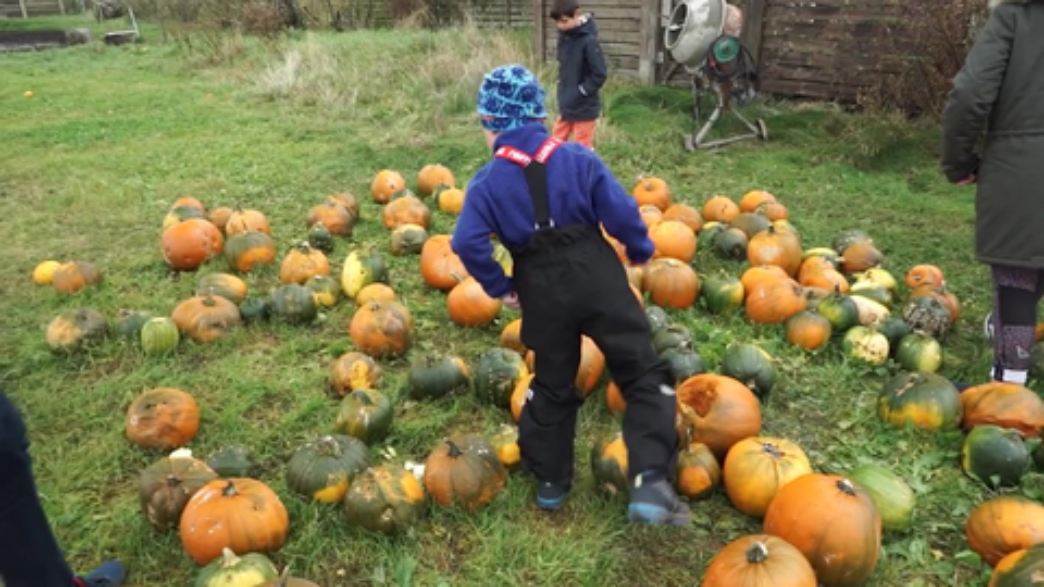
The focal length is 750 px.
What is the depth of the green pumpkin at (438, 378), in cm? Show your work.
Edges: (407, 375), (469, 375)
Actual span ≈ 35.5 cm
Span in pixels = 469 - 407 = 62 px
Depth = focal length × actual span / span in pixels = 750 × 35.5 / 62 = 429.4 cm
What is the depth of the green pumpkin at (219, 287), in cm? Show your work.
Edges: (199, 280), (248, 291)
Actual span ≈ 35.7 cm
Span in pixels = √((248 - 199)² + (291 - 280)²) = 50 px
Depth = focal length × actual span / span in pixels = 750 × 35.7 / 50 = 535.5 cm
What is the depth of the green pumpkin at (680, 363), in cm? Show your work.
Edges: (668, 367), (699, 353)
Actual span ≈ 18.4 cm
Span in pixels = √((699 - 668)² + (367 - 353)²) = 34 px
Depth = focal length × actual span / span in pixels = 750 × 18.4 / 34 = 405.9 cm
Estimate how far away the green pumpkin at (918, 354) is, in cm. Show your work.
Edges: (894, 353), (942, 353)
Actual span ≈ 29.0 cm
Span in pixels = 942 - 894 = 48 px
Depth = focal length × actual span / span in pixels = 750 × 29.0 / 48 = 453.1 cm
